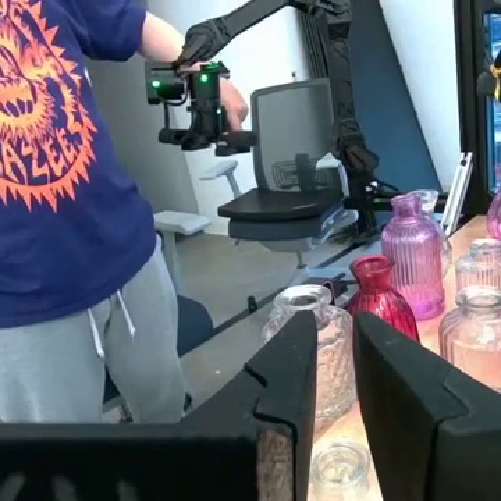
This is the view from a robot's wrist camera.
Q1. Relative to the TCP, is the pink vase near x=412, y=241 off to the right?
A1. yes

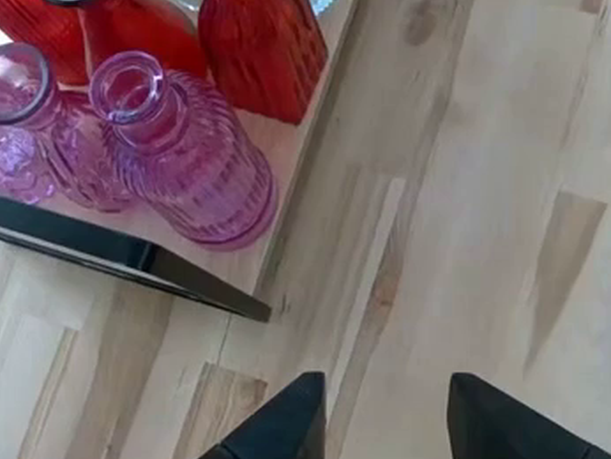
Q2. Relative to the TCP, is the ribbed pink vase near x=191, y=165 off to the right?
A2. no

